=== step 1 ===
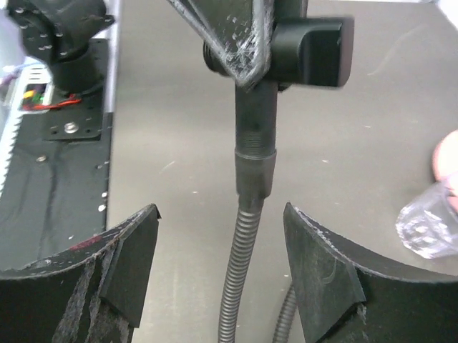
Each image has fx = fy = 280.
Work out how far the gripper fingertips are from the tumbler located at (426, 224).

Approximately 0.275 m

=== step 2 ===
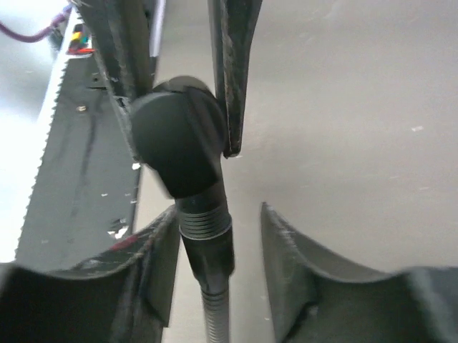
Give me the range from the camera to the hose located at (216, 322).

Approximately 0.134 m

